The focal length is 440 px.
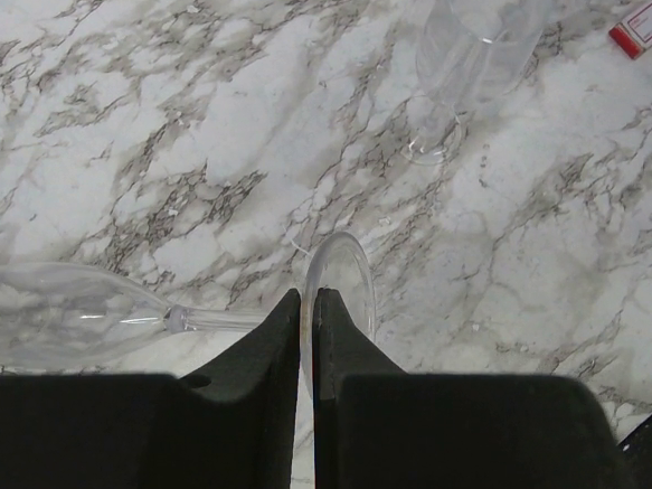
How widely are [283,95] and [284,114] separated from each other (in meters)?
0.019

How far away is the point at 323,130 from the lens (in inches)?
16.15

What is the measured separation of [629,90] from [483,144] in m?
0.158

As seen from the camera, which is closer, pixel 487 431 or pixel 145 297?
pixel 487 431

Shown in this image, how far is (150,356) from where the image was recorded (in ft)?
1.239

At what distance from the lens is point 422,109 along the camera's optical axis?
1.348ft

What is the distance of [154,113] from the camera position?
1.352 ft

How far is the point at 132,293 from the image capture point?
1.257 feet

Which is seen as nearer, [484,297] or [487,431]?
[487,431]

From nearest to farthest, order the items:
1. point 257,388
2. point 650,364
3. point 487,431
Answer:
point 487,431
point 257,388
point 650,364

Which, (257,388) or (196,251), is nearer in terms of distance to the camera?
(257,388)

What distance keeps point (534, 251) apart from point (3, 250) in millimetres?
476

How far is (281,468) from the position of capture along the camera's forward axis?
68 mm

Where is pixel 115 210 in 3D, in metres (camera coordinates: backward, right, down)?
(-0.397, -0.190, -0.030)

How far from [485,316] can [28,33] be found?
20.01 inches

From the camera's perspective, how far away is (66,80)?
41.7 cm

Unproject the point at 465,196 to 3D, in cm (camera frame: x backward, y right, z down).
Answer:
(-40.1, 12.9, -4.4)

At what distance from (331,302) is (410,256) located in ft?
0.903

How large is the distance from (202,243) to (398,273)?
176 mm

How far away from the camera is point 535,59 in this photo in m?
0.422

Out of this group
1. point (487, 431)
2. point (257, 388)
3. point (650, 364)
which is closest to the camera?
point (487, 431)

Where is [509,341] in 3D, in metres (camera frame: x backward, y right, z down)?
(-0.381, 0.161, 0.085)

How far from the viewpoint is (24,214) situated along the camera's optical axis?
39.7cm
